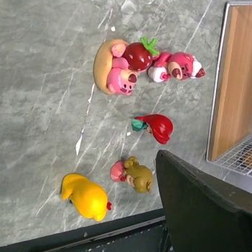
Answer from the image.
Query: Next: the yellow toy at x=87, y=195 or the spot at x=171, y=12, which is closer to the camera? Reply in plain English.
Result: The yellow toy at x=87, y=195, it seems.
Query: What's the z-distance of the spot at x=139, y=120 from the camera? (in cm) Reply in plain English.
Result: 38.3 centimetres.
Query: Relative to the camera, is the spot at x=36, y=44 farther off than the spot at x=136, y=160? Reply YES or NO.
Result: NO
